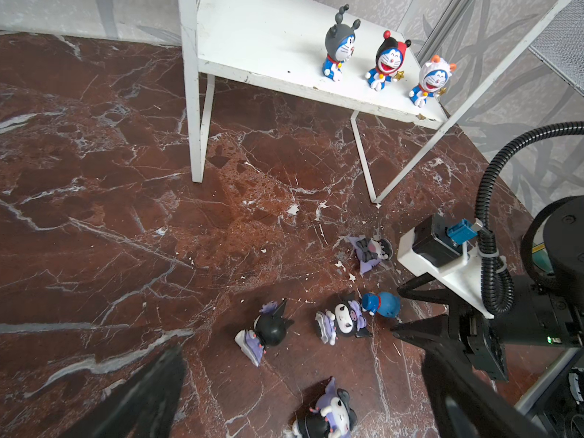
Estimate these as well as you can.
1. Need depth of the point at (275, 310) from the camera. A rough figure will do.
approximately 0.26 m
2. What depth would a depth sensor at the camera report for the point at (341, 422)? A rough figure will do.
approximately 0.23 m
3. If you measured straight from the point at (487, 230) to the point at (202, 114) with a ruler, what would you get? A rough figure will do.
approximately 0.41 m
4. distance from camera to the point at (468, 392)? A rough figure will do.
approximately 0.07 m
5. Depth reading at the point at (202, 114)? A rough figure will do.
approximately 0.41 m
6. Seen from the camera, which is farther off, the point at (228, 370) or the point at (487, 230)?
the point at (228, 370)
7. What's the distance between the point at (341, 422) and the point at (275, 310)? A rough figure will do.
approximately 0.11 m
